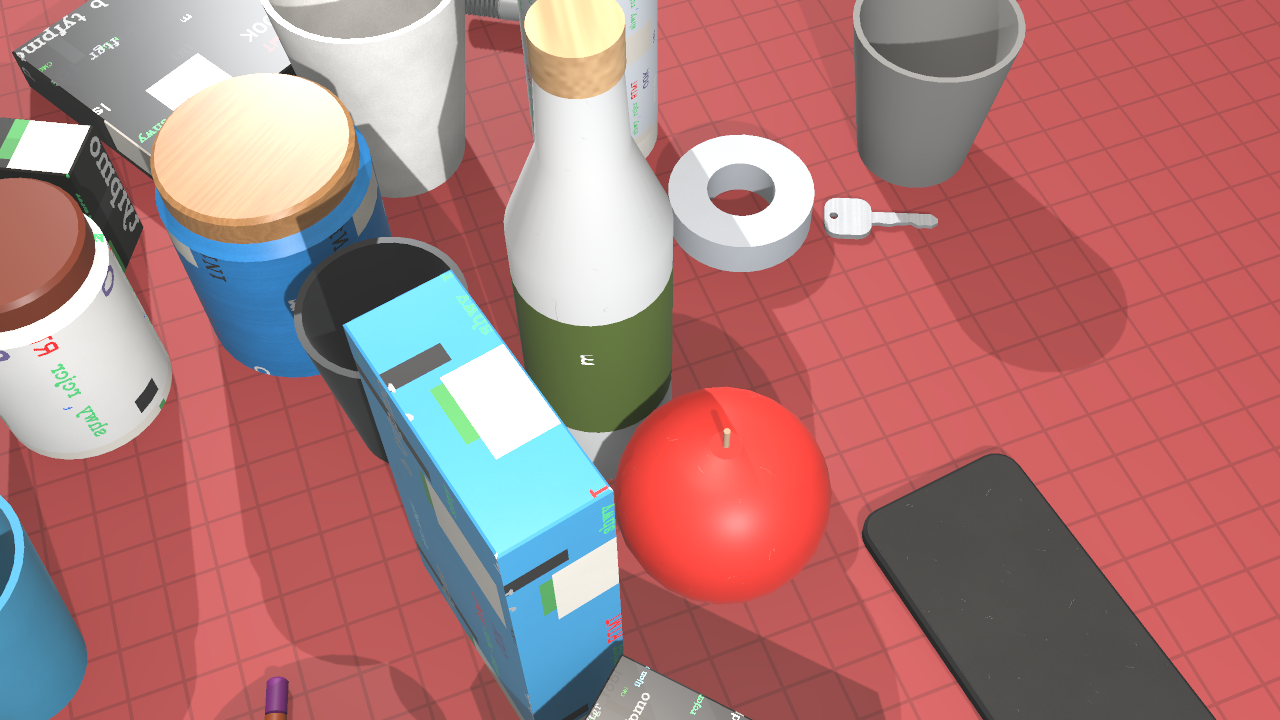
closer to viewer the cup located at (919, 109) vs the box located at (495, 497): The box
camera range to the jar located at (263, 204): 53 cm
the jar located at (263, 204) → the cup located at (919, 109) length: 29 cm
camera-to-bottle located at (590, 236) distance: 46 cm
